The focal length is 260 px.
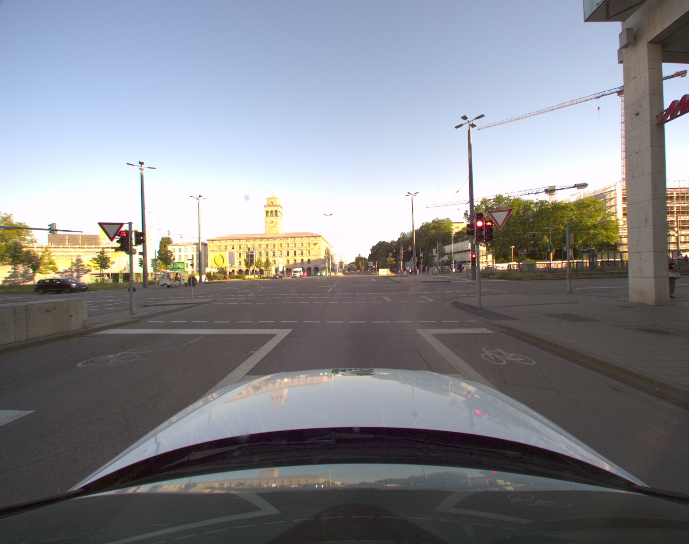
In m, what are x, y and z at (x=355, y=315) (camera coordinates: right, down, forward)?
(0.21, 1.51, 8.70)

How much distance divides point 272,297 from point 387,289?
26.6 ft

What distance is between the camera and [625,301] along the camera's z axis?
9.91 metres

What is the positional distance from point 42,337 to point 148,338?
219 cm

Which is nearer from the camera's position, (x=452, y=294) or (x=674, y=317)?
(x=674, y=317)

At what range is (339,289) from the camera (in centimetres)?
1978

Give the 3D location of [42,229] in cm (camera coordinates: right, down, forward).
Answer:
(-2379, -315, 2002)

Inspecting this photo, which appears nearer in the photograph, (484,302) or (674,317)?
(674,317)

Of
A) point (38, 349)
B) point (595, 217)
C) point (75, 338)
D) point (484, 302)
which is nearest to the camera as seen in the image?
point (38, 349)

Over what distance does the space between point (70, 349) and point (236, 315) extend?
13.8 ft

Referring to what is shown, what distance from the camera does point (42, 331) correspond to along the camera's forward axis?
227 inches

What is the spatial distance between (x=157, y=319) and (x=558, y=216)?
82706 mm

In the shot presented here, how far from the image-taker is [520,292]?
14872 mm

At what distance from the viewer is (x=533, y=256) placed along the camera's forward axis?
77916mm

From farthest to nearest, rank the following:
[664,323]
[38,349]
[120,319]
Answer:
[120,319], [664,323], [38,349]

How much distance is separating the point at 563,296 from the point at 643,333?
7.50m

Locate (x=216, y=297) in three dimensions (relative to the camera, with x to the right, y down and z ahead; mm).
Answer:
(-8327, 1665, 16122)

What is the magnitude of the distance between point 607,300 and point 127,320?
17569 mm

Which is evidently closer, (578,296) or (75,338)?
(75,338)

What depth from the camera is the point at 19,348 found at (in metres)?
5.13

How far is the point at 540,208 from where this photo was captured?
70.5 meters

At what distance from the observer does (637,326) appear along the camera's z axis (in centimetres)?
647

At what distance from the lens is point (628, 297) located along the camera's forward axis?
9844mm
